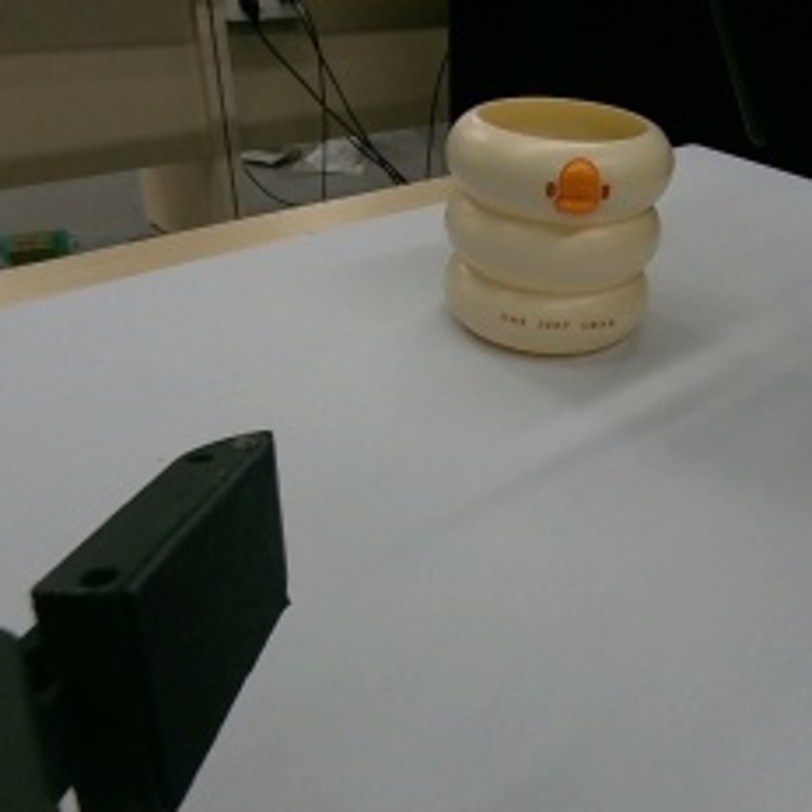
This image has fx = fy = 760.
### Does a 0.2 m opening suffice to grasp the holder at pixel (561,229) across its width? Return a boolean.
true

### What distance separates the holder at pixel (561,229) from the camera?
approx. 32.7 cm

